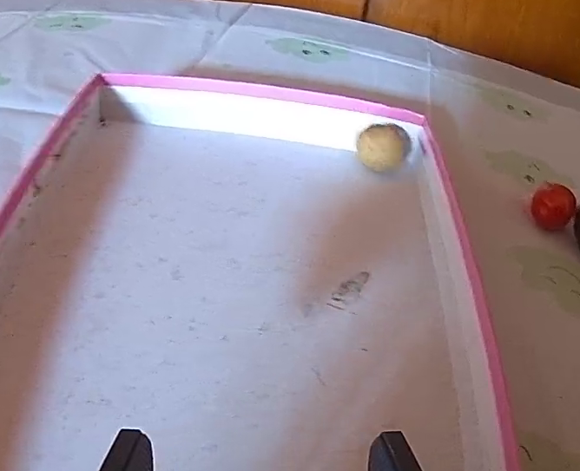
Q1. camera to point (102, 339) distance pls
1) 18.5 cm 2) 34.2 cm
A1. 1

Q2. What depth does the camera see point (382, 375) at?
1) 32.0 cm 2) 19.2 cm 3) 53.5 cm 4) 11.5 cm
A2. 2

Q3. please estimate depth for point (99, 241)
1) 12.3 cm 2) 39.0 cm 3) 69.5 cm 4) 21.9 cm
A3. 4

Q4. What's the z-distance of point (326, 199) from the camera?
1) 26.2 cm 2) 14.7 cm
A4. 1

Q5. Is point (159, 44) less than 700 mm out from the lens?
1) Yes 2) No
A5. 1

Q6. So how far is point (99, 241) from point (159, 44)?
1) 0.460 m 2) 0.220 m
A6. 2

